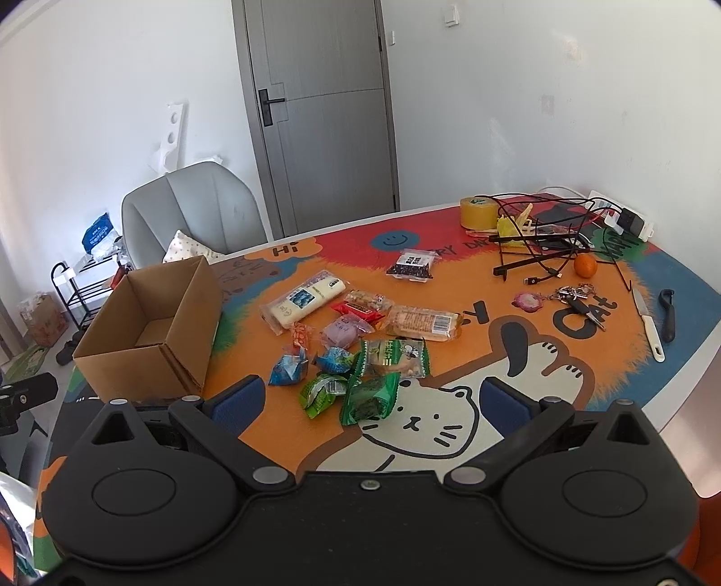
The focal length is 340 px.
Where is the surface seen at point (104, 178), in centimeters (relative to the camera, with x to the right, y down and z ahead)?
(-166.4, -74.3, 151.7)

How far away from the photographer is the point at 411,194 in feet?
6.593

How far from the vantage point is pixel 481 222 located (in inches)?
25.10

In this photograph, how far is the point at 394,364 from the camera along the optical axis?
1.155 feet

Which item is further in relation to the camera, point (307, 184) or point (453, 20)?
point (307, 184)

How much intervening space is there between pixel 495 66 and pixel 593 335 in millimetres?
1002

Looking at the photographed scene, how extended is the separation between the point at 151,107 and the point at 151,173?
0.415 meters

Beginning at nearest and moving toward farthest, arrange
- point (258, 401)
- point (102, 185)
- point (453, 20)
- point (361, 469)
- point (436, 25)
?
point (258, 401), point (361, 469), point (453, 20), point (436, 25), point (102, 185)

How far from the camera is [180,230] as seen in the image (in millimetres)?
956

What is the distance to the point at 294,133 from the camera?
181.4cm

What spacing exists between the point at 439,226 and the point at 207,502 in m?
0.686

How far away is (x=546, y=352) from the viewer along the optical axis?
36.7 centimetres

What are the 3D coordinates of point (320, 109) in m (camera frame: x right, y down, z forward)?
(-0.299, -1.125, 1.783)

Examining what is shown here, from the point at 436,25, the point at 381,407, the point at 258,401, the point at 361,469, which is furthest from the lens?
the point at 436,25

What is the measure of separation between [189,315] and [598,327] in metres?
0.531

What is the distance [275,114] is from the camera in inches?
67.57

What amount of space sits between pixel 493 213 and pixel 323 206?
1654 millimetres

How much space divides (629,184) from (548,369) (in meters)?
0.601

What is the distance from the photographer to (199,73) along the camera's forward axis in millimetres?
1425

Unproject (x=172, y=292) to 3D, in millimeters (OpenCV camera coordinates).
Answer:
(-315, -7, 470)

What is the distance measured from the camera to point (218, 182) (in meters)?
1.002

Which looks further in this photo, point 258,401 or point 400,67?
point 400,67

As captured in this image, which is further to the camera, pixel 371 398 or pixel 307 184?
pixel 307 184
